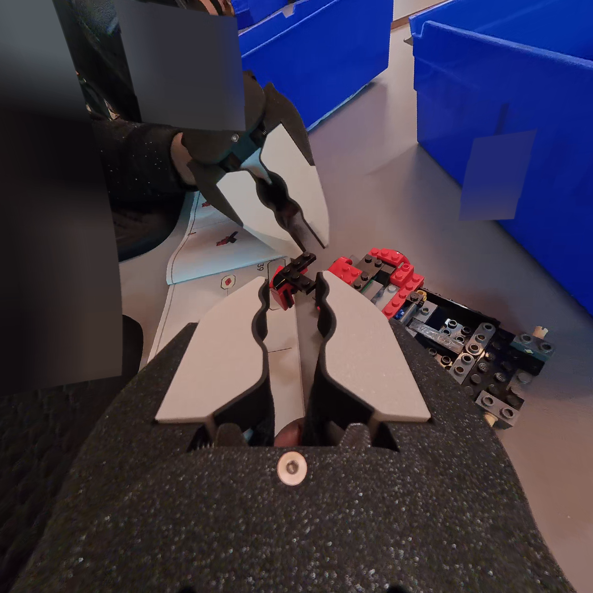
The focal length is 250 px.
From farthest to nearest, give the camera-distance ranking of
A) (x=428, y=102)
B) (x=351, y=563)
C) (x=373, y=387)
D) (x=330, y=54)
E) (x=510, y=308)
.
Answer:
(x=330, y=54) > (x=428, y=102) > (x=510, y=308) > (x=373, y=387) > (x=351, y=563)

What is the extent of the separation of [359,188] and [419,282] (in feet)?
0.476

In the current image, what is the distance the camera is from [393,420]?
0.205 feet

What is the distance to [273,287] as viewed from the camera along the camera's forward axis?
0.461 ft

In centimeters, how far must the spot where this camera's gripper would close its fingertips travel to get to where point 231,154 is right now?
12.0

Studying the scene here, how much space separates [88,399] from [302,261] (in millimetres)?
184

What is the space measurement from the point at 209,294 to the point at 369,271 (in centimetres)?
14.4

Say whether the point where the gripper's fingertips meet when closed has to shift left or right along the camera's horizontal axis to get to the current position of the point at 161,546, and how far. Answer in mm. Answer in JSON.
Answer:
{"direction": "left", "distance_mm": 21}

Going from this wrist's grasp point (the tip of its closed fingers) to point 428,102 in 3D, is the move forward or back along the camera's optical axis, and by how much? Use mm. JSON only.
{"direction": "forward", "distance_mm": 85}

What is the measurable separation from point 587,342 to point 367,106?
0.388 m

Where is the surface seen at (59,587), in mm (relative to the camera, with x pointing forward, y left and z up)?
(37, 35, -43)

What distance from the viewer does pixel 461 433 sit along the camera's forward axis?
0.059 meters

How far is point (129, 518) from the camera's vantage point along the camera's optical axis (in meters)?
0.043

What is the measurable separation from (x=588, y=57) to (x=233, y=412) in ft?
1.418

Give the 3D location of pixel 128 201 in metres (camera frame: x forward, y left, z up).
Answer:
(0.331, 0.224, 0.127)

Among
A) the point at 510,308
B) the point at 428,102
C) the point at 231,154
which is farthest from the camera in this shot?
the point at 428,102

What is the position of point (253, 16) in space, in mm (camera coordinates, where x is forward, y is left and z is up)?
(1069, 185, 1202)

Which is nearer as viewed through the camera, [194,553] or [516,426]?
[194,553]

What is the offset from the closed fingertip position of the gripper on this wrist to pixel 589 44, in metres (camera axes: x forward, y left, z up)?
(0.088, -0.273, 0.225)

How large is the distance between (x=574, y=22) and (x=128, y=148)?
445 mm

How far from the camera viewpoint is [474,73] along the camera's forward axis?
159mm

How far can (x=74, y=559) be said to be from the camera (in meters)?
0.039

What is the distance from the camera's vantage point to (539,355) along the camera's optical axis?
127 mm

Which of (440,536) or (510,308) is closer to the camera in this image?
(440,536)

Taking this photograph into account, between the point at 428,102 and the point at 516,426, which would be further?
the point at 428,102

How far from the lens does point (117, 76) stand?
2.109 ft

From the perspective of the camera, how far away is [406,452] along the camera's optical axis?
0.056 meters
